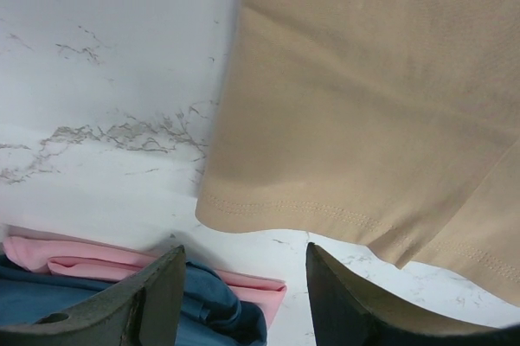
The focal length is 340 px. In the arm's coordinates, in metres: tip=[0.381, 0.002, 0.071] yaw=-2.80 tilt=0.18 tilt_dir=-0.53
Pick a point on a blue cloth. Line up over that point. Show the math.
Blue cloth: at (221, 339)
Spot straight below the gripper: (256, 175)
Gap right in the picture: about -0.019 m
Gap up in the picture: about -0.113 m
Picture right, in the arm's axes = (cos(yaw), sin(yaw)) = (cos(-2.80), sin(-2.80)) = (-0.942, -0.335)
Picture up, in the arm's axes = (-sin(yaw), cos(yaw)) = (0.335, -0.942)
Move = gap right * picture right + gap up * picture up = -0.019 * (-0.942, -0.335) + (-0.113) * (0.335, -0.942) = (-0.020, 0.113) m
Target = tip + move = (0.381, 0.002) + (-0.020, 0.113) = (0.361, 0.115) m
Length of the move = sqrt((-0.020)^2 + 0.113^2) = 0.115 m
Lined up already (within 0.02 m)? 0.115 >= 0.02, so no
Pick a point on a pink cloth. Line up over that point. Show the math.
Pink cloth: at (84, 259)
Spot straight below the gripper: (256, 175)
Gap right in the picture: about -0.124 m
Gap up in the picture: about -0.080 m
Picture right, in the arm's axes = (cos(yaw), sin(yaw)) = (cos(-2.80), sin(-2.80)) = (-0.942, -0.335)
Picture up, in the arm's axes = (-sin(yaw), cos(yaw)) = (0.335, -0.942)
Move = gap right * picture right + gap up * picture up = -0.124 * (-0.942, -0.335) + (-0.080) * (0.335, -0.942) = (0.090, 0.117) m
Target = tip + move = (0.381, 0.002) + (0.090, 0.117) = (0.471, 0.119) m
Length of the move = sqrt(0.090^2 + 0.117^2) = 0.148 m
Lined up already (within 0.02 m)? 0.148 >= 0.02, so no
